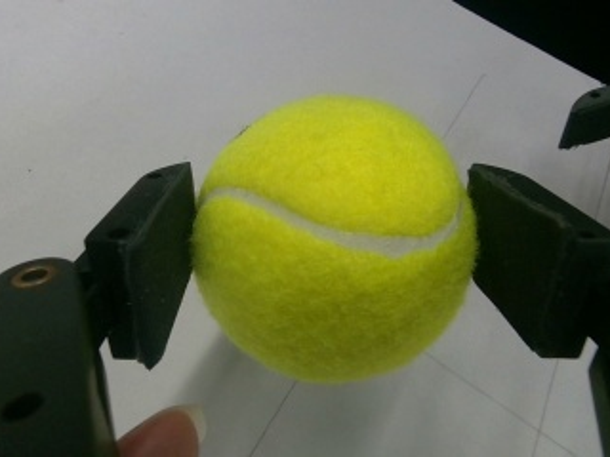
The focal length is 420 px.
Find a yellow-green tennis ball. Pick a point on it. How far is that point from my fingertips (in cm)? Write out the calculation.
Where the fingertips would meet: pixel (321, 210), depth ≈ 10.8 cm
Yellow-green tennis ball: pixel (334, 240), depth ≈ 6.5 cm
Forward = object depth − fingertip depth = 6.5 − 10.8 = -4.3 cm
Right of the fingertips ≈ 0.0 cm
Down from the fingertips ≈ 0.7 cm
Distance = √(forward² + right² + down²) = √((-4.3)² + 0.0² + 0.7²) = 4.4 cm
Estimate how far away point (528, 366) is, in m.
0.18
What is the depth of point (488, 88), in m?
0.26
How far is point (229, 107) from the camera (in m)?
0.21
